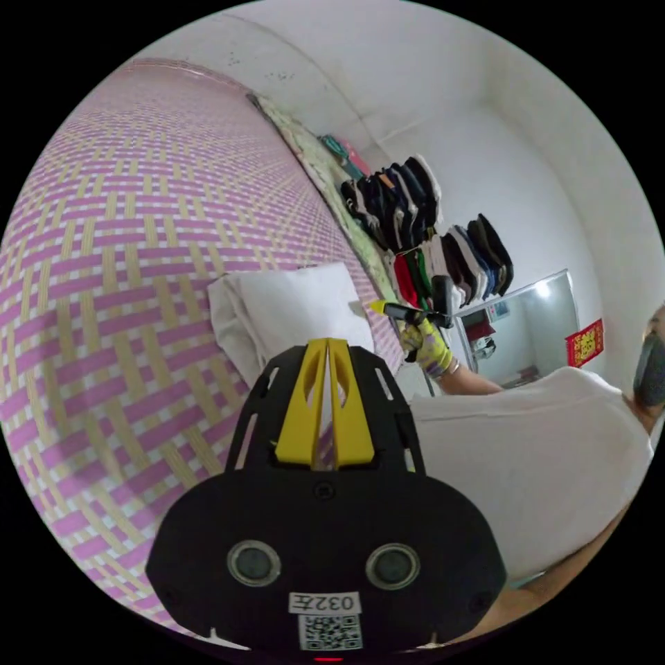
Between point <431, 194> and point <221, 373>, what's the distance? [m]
1.124
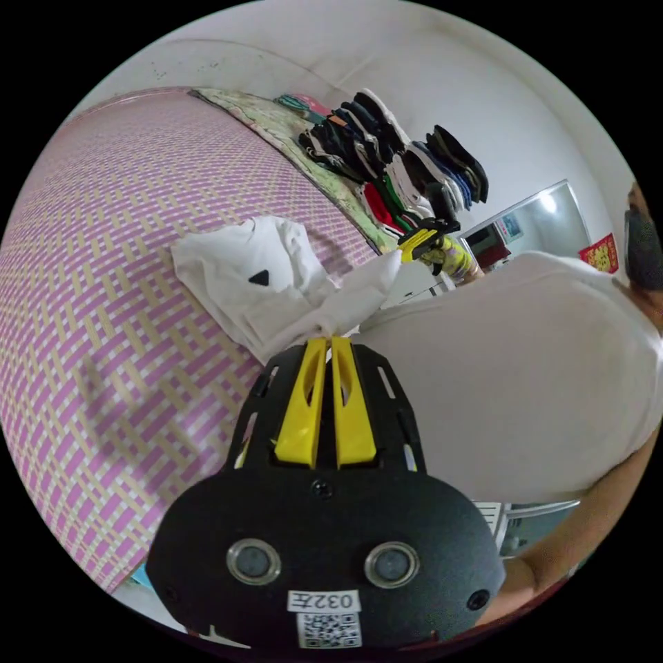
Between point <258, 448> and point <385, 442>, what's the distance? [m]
0.046
